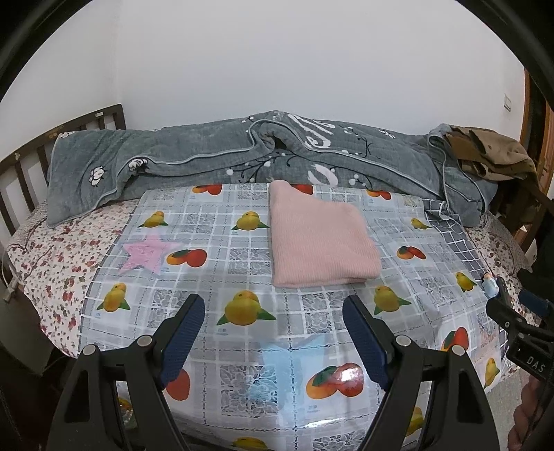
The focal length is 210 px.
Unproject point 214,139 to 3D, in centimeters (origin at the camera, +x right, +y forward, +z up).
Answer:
(-18.5, 59.7, 31.4)

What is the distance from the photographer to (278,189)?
51.1 centimetres

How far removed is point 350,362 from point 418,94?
1.102 metres

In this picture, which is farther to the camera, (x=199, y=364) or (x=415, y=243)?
(x=415, y=243)

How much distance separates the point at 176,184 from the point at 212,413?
57.0 cm

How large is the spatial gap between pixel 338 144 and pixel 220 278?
0.541 m

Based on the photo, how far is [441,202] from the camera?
0.512 meters

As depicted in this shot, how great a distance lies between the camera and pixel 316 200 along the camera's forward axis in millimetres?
512

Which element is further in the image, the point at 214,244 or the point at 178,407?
the point at 214,244

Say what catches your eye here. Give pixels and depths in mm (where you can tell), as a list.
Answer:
- fruit-print plastic sheet (242, 278): 364 mm
- wooden headboard (21, 156)
- pink knitted garment (319, 239): 389 mm
- grey quilt (242, 153): 580 mm

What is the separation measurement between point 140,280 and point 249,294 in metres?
0.208

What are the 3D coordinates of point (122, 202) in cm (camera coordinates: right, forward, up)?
(-49.5, 56.7, 12.4)

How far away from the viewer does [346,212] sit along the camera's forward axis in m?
0.478

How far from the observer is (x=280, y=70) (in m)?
0.702

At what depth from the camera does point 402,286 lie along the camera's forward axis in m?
0.347

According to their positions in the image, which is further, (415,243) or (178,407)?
(415,243)

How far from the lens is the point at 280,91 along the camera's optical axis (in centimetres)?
76.1

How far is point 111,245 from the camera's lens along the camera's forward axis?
0.404 m
